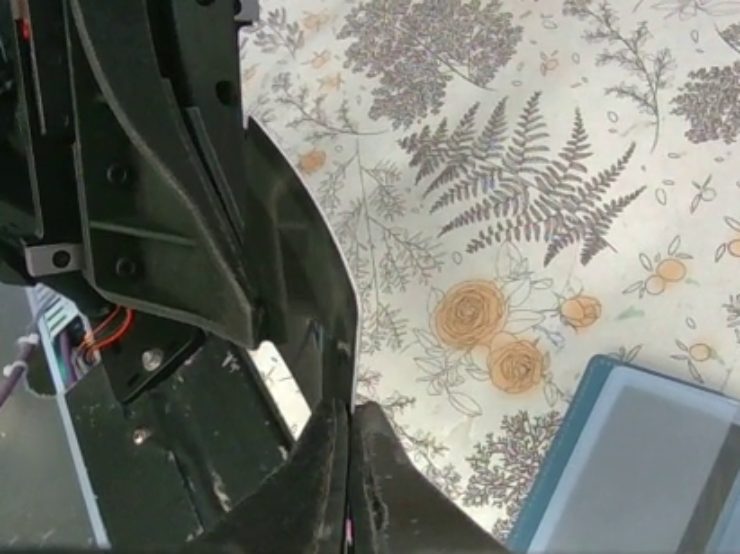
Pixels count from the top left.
In this image, is pixel [377, 89] over 23 cm away from the camera? Answer: yes
Quick one: pixel [591, 232] nearer the lens than pixel [519, 520]? Answer: no
How far away does pixel [717, 403] sit from the point where this was shot? In cm, please. No need to be exact. Just the number. Answer: 31
What distance is there between pixel [591, 232] and pixel [33, 464]? In cm, please. No need to be exact. Just the number. Answer: 38
I'm trying to tell which is farther from the camera, pixel [33, 464] or pixel [688, 509]. Answer: pixel [33, 464]
depth of pixel [211, 520]
In cm, please. No need to be exact. Just the number. Answer: 41
